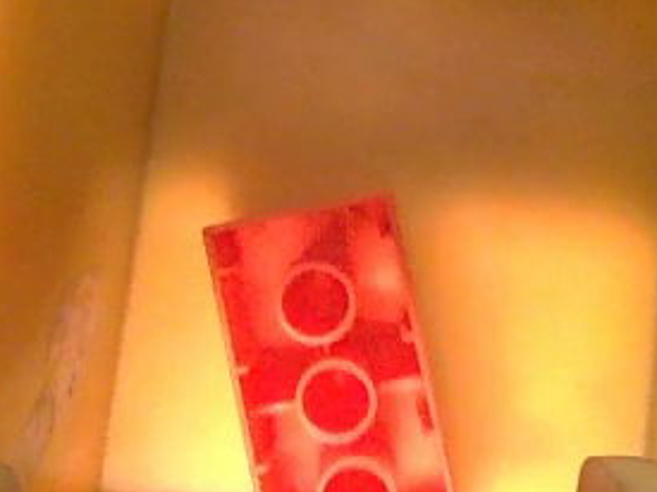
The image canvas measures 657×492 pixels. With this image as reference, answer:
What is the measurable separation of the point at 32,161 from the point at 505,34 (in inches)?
3.71

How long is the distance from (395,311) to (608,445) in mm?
52

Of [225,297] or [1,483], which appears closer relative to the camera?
[1,483]

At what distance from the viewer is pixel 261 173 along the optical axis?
17.5 cm

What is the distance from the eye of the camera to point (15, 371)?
12.3cm

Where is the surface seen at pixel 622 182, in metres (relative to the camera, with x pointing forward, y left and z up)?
(0.173, -0.054, 0.012)

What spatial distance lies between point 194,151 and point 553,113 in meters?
0.07

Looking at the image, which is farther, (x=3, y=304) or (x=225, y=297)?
(x=225, y=297)

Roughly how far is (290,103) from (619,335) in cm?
7.4

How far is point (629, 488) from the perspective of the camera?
0.278 feet

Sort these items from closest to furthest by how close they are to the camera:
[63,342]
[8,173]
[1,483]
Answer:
[1,483]
[8,173]
[63,342]

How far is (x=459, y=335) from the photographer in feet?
0.57

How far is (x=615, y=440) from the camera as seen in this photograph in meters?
0.17

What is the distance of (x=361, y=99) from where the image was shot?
0.571 ft

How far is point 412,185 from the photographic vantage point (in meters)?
0.17

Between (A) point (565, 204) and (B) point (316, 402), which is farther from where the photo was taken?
(A) point (565, 204)

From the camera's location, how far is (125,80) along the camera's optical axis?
152 mm

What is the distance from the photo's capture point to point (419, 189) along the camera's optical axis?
0.17 metres

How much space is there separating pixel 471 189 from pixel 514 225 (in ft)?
0.03

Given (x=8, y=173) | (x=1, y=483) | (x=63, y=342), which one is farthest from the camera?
(x=63, y=342)

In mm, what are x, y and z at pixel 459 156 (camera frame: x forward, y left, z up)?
(174, -24, 17)

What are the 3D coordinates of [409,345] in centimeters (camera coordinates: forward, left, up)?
(15.3, -1.3, -1.6)

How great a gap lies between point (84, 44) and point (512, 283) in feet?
0.29
